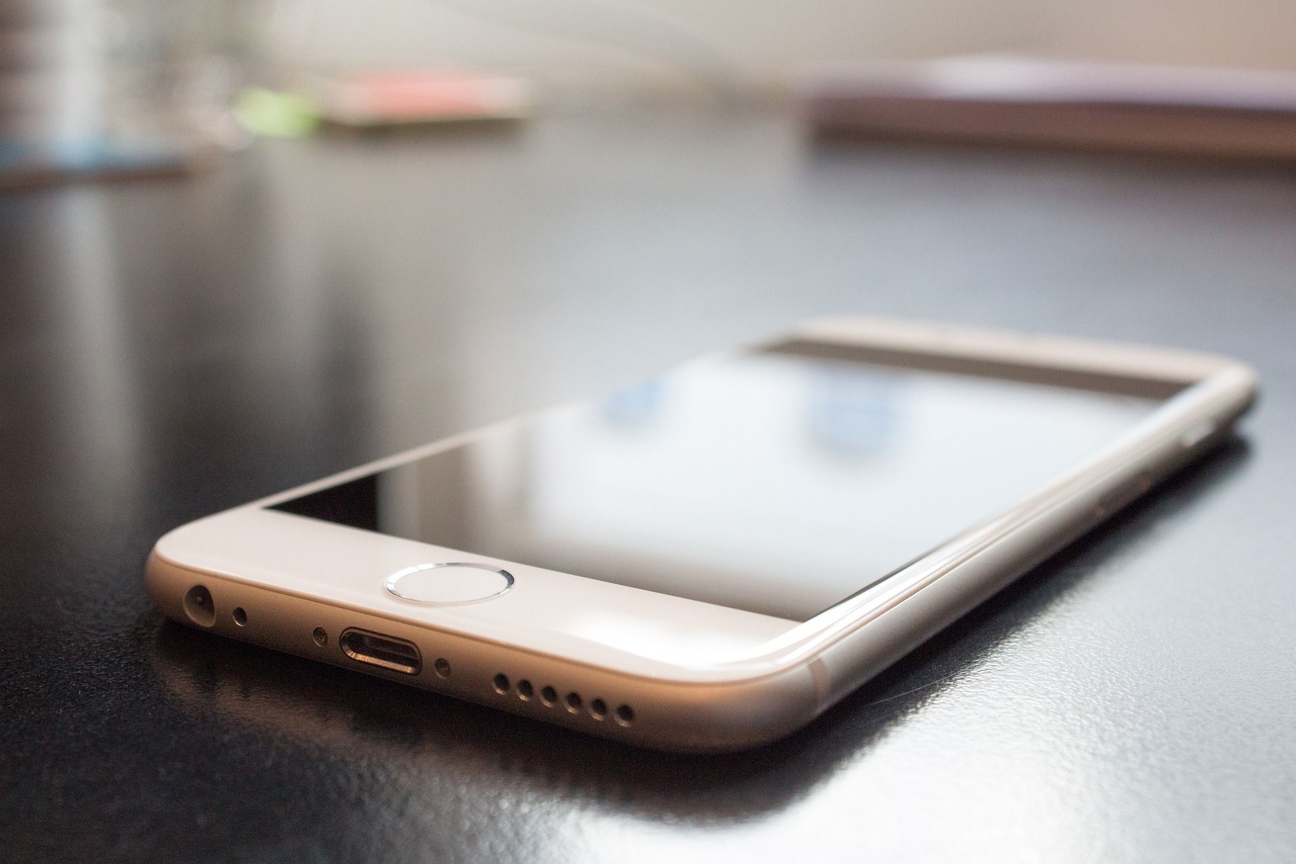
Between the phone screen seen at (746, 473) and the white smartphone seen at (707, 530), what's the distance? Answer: about 2.2 cm
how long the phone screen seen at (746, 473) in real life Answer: about 9.9 cm
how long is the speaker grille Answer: about 1.3 cm
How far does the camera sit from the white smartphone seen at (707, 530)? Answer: about 22.9 cm
